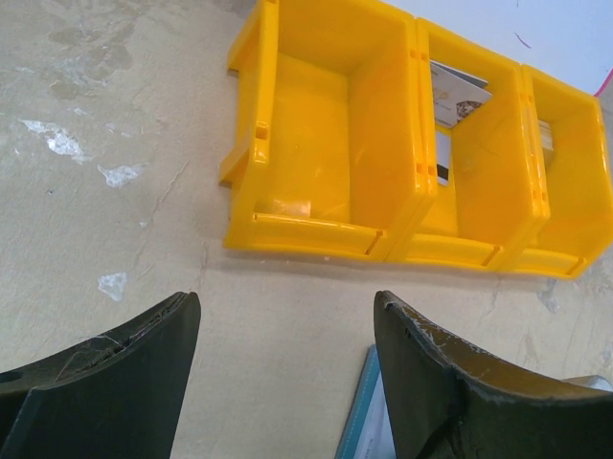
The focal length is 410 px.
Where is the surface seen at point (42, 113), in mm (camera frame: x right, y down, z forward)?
(-160, -70, 247)

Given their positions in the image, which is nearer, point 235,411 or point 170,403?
point 170,403

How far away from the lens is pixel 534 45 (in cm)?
41.2

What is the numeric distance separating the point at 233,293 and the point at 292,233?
0.191ft

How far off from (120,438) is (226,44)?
0.298 meters

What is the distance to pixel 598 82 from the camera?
1.537 ft

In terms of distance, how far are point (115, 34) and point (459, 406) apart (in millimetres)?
307

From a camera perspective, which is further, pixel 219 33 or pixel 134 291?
pixel 219 33

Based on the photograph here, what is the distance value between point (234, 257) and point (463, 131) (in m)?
0.255

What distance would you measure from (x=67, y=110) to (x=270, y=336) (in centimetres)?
19.5

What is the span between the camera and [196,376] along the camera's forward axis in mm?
257

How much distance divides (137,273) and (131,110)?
0.357 feet

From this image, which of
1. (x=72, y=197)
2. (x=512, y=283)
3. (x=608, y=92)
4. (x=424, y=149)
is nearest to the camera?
(x=72, y=197)

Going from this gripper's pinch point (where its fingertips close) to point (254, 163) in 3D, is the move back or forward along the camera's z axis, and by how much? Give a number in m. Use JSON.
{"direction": "forward", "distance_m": 0.074}

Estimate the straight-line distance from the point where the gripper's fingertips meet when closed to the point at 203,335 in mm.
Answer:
136

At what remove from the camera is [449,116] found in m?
0.391

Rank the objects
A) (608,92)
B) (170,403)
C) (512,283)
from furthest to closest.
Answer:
1. (608,92)
2. (512,283)
3. (170,403)

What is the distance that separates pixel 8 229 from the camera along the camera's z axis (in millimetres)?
227

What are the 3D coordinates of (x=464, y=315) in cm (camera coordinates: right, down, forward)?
(14.3, 7.8, 37.1)

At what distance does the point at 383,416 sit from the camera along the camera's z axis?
31.1cm

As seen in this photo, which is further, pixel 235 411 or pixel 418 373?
pixel 235 411

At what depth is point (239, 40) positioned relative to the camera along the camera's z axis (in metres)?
0.285

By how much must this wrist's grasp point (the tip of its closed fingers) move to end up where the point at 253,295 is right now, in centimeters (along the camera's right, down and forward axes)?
(-2.9, 2.0, 13.6)

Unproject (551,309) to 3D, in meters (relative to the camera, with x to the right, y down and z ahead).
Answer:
(0.258, 0.084, 0.430)

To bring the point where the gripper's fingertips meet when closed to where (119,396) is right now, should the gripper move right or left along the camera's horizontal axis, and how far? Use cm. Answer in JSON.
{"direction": "left", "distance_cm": 3.1}

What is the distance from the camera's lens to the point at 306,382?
0.947 feet

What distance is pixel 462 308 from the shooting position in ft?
1.221
